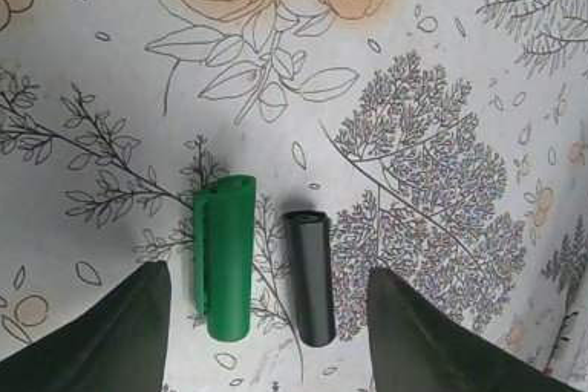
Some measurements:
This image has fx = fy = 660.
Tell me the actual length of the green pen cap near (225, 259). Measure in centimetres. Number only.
4.2
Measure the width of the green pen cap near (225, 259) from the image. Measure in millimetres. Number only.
14
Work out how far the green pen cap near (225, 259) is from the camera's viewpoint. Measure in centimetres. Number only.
15.8
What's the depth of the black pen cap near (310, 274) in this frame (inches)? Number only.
7.0
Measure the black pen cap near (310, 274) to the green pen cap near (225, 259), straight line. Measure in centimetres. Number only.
3.0
